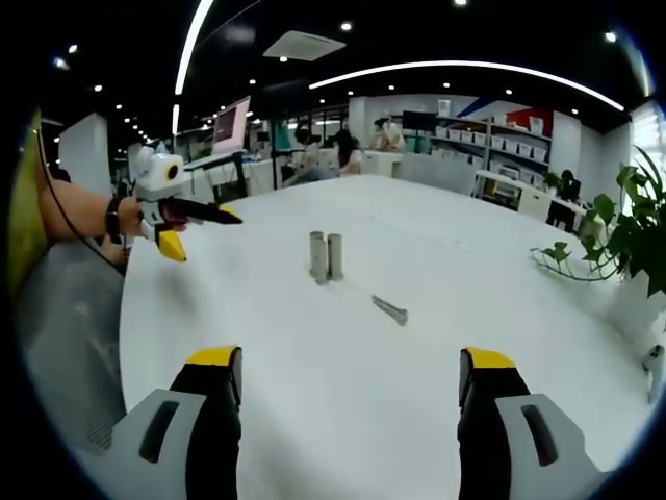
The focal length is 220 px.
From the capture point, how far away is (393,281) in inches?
12.27

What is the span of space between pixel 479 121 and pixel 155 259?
17.930ft

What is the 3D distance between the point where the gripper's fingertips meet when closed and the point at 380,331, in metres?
0.11

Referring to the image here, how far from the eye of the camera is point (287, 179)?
93.37 inches

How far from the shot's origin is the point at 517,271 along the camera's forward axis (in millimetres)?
330

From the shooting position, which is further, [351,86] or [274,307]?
[351,86]

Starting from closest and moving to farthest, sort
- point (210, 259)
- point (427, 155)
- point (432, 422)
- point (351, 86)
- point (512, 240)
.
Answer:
point (432, 422)
point (210, 259)
point (512, 240)
point (427, 155)
point (351, 86)

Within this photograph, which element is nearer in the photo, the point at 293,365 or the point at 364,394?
the point at 364,394

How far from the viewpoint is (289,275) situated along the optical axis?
32.4 centimetres

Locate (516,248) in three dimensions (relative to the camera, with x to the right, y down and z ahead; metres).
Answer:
(0.423, -0.015, 0.416)

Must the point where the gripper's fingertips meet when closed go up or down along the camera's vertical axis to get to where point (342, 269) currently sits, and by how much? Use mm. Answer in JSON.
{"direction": "up", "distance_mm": 39}

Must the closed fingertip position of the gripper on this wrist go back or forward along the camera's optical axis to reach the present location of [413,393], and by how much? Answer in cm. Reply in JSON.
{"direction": "forward", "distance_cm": 3.5}

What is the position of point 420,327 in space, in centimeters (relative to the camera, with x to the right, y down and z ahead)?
(8.9, 8.3, 23.2)

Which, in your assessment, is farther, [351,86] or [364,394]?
[351,86]

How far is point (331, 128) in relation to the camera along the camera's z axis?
580.5 cm

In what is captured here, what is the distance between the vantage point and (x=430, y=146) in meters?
4.61

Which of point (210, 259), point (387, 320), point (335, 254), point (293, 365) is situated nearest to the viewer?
point (293, 365)

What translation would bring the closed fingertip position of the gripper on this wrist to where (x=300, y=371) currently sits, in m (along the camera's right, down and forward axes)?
(-0.044, 0.047, 0.058)

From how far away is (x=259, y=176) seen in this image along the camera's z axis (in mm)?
2065

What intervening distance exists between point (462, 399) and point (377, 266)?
0.29 m

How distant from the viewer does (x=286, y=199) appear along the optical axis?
0.71m

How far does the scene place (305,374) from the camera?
181mm

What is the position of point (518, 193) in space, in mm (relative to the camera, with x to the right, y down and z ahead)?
(3088, -1078, 2862)

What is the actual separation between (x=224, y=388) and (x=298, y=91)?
7.202 feet

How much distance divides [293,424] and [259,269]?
24.8 cm

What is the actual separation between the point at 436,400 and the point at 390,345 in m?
0.08

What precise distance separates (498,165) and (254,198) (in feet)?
15.56
